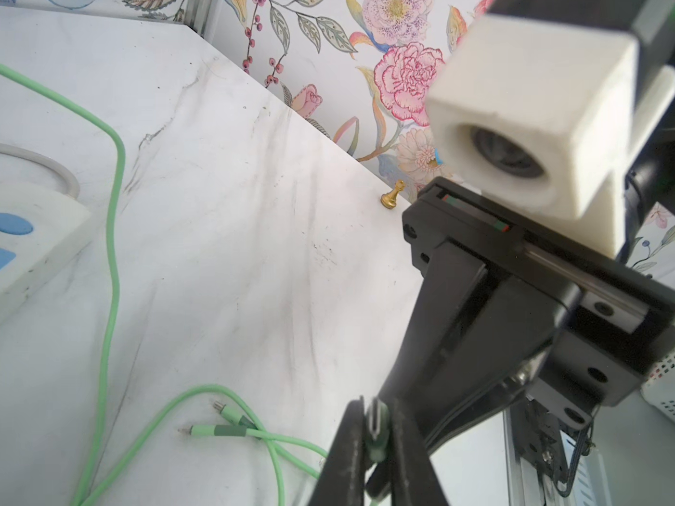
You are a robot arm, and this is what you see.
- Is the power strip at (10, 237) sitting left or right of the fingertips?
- Left
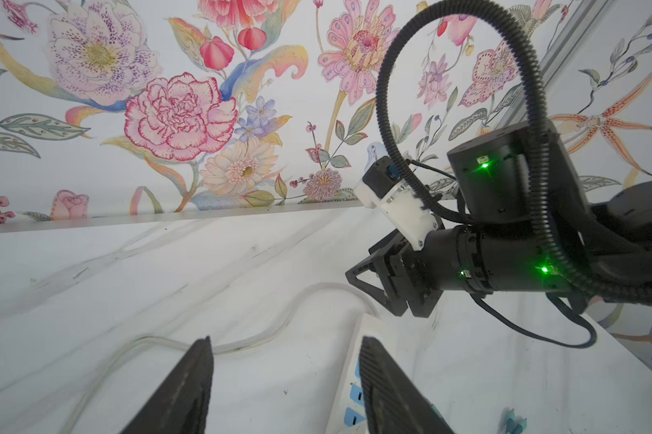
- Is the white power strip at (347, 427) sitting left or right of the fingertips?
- Right
